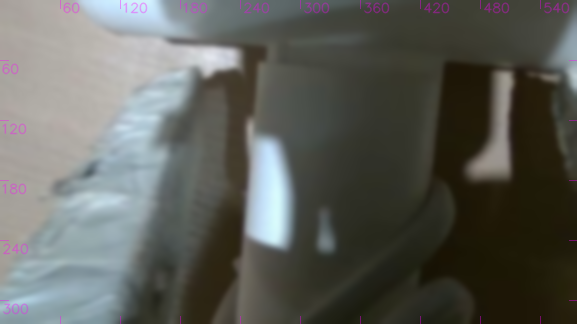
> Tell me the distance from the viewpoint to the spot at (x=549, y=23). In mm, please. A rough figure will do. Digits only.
109
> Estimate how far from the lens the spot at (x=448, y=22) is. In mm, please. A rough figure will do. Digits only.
105
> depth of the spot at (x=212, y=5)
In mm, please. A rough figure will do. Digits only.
98
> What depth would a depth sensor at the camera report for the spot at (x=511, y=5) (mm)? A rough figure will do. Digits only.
105
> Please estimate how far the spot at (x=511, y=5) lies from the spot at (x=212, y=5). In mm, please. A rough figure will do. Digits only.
49
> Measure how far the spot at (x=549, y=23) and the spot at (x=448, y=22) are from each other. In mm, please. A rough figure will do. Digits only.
19
